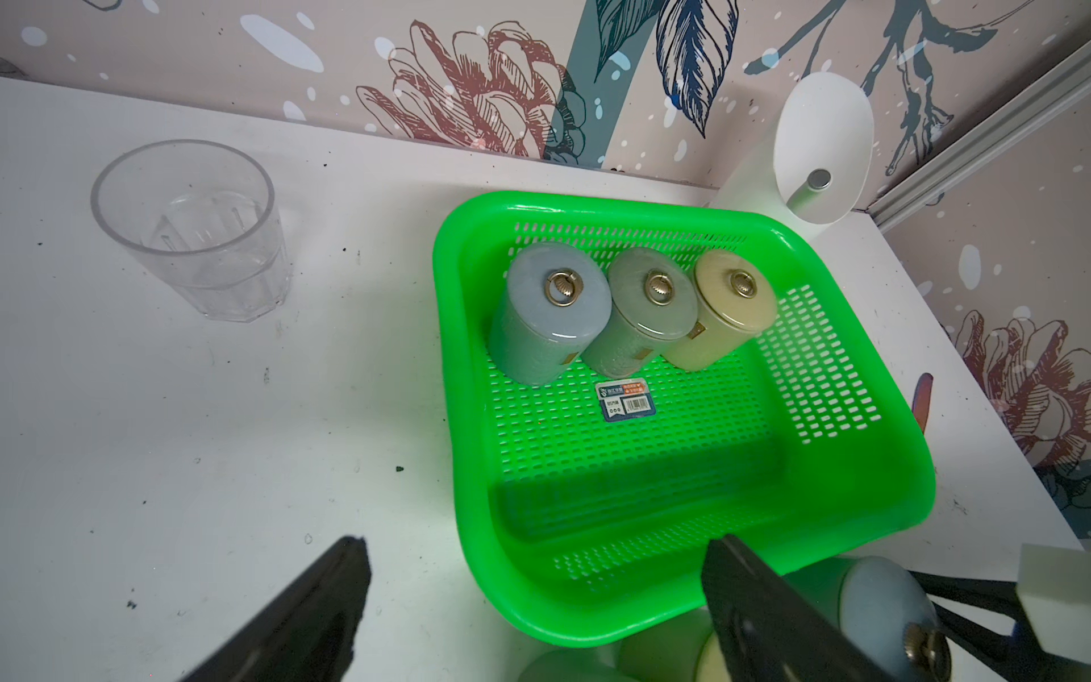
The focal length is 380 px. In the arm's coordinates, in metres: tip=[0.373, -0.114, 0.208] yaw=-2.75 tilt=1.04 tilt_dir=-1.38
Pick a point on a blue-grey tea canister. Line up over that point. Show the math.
Blue-grey tea canister: pixel (880, 602)
Where the gripper would land: (472, 562)
Offset right in the image ≈ 0.243 m
Offset up in the image ≈ -0.020 m
Image right, in the arm's axes = (cos(yaw), sin(yaw)) = (cos(-2.75), sin(-2.75)) = (-0.924, -0.382)
Image up, in the arm's axes = (-sin(yaw), cos(yaw)) = (0.382, -0.924)
Move = offset right · image right + offset up · image up = 0.243 · (-0.924, -0.382) + (-0.020) · (0.382, -0.924) = (-0.232, -0.074) m
Target = tip + move = (0.373, -0.114) + (-0.232, -0.074) = (0.141, -0.188) m
Distance to move = √((-0.232)² + (-0.074)²) = 0.244 m
Already lined up (within 0.02 m)? 0.244 ≥ 0.02, so no
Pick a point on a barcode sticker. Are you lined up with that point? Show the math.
Barcode sticker: pixel (627, 399)
Where the gripper would land: (472, 562)
Offset right in the image ≈ 0.147 m
Offset up in the image ≈ 0.124 m
Image right, in the arm's axes = (cos(yaw), sin(yaw)) = (cos(-2.75), sin(-2.75)) = (-0.924, -0.382)
Image up, in the arm's axes = (-sin(yaw), cos(yaw)) = (0.382, -0.924)
Move = offset right · image right + offset up · image up = 0.147 · (-0.924, -0.382) + 0.124 · (0.382, -0.924) = (-0.088, -0.171) m
Target = tip + move = (0.373, -0.114) + (-0.088, -0.171) = (0.285, -0.285) m
Distance to move = √((-0.088)² + (-0.171)²) = 0.192 m
Lined up (within 0.02 m)? 0.192 ≥ 0.02, so no
